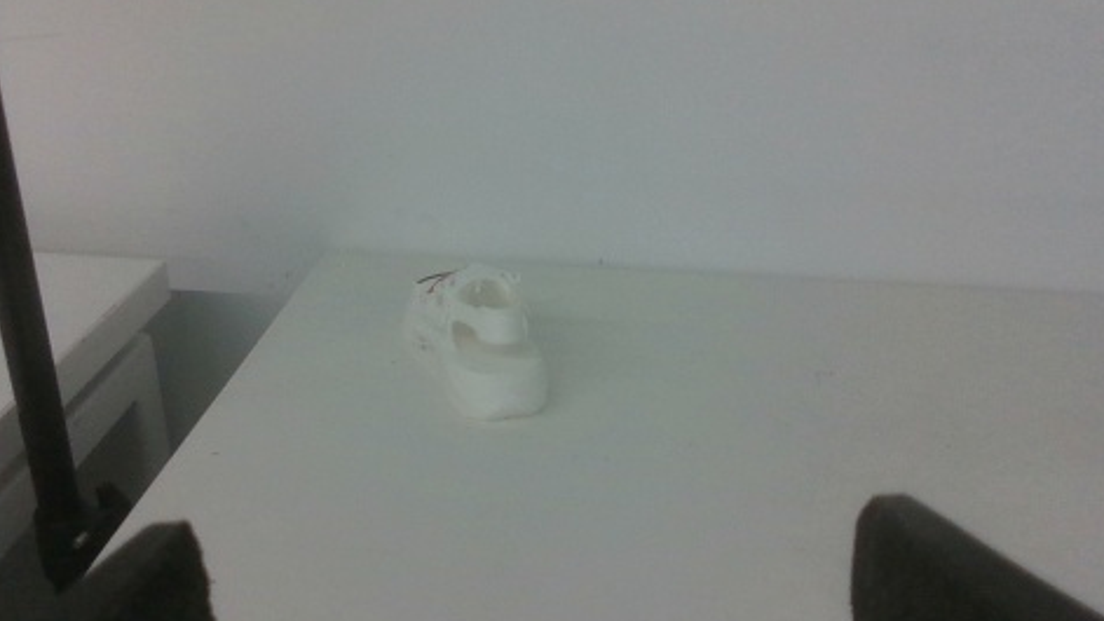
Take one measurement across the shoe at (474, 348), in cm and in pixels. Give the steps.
True span ≈ 7.7 cm
Edges: (451, 272), (496, 418)
Apparent span = √((496 - 451)² + (418 - 272)²) = 153 px
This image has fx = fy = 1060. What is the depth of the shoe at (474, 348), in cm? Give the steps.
Distance = focal length · true span / apparent span = 1060 · 7.7 / 153 = 53.3 cm
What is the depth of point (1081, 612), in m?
0.090
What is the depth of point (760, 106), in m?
0.610
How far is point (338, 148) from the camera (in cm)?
65.6
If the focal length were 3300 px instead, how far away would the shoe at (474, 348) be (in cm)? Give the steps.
Distance = focal length · true span / apparent span = 3300 · 7.7 / 153 = 166.1 cm
